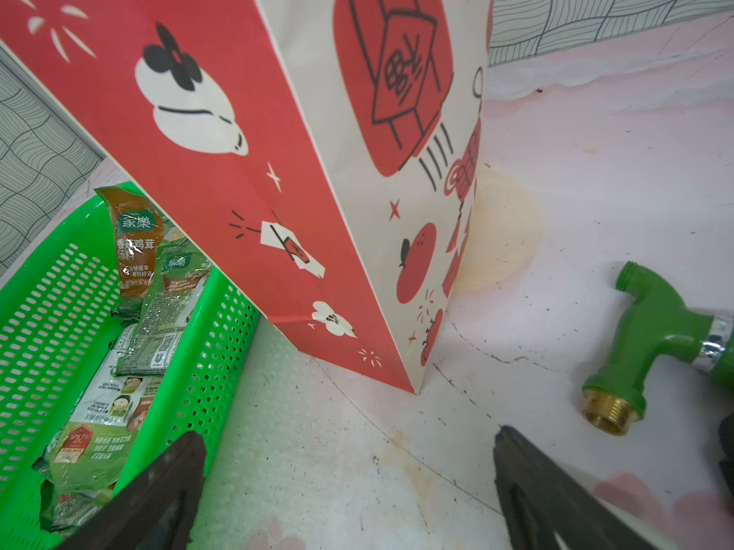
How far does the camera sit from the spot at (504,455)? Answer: Approximately 93 mm.
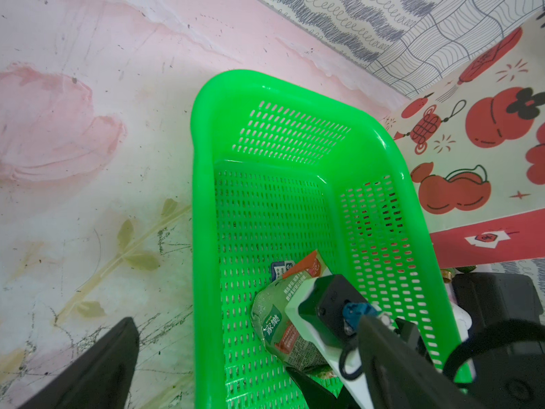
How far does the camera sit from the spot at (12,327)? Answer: Approximately 141 mm.
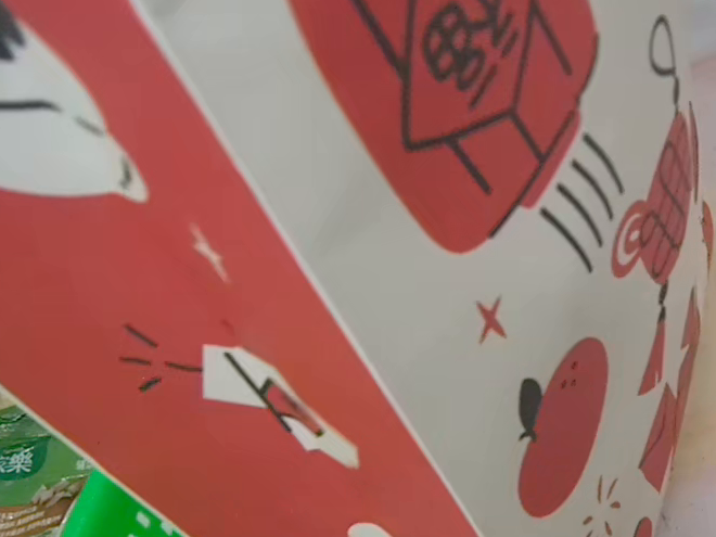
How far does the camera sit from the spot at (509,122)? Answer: Approximately 133 mm.
